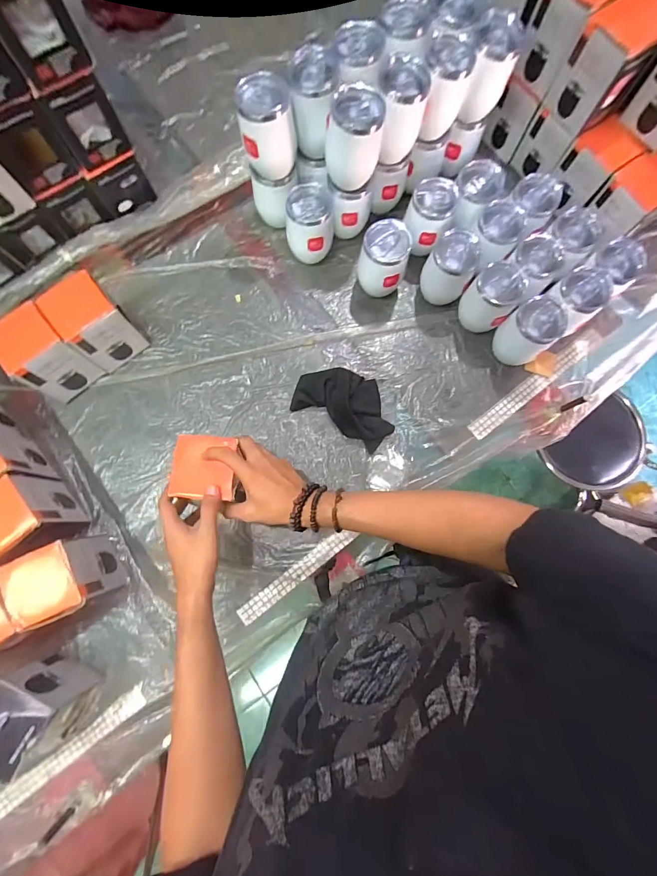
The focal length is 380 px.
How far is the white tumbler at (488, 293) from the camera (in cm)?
66.1
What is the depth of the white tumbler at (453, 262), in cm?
66.8
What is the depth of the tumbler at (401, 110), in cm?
60.7
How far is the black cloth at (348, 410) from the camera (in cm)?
66.6
